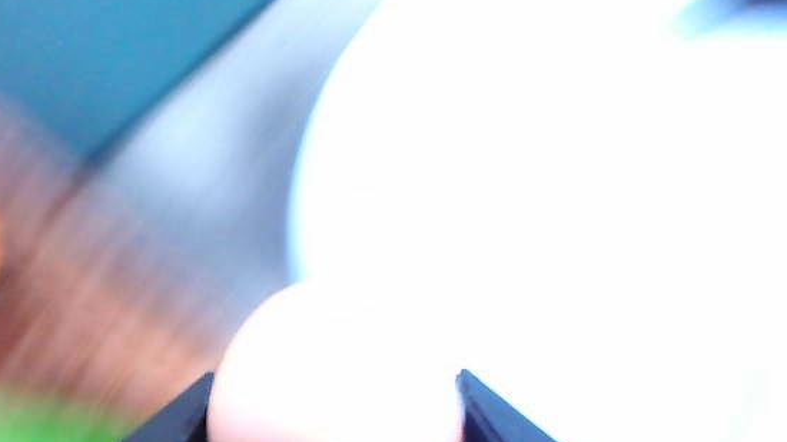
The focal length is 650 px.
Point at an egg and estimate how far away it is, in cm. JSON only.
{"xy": [336, 406], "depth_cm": 9.5}
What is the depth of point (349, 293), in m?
0.108
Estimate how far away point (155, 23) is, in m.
0.356
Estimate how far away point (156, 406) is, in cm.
28.0
